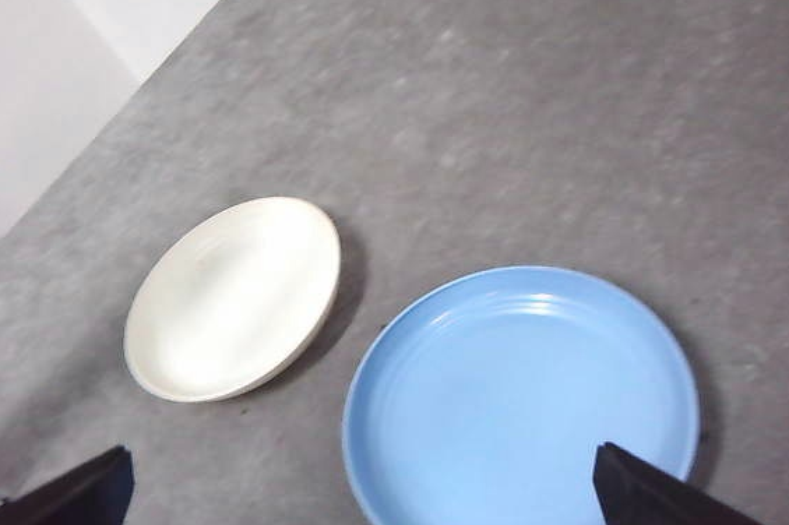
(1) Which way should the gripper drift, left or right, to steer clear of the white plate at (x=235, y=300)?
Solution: Right.
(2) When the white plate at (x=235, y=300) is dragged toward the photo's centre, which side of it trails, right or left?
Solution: Left.
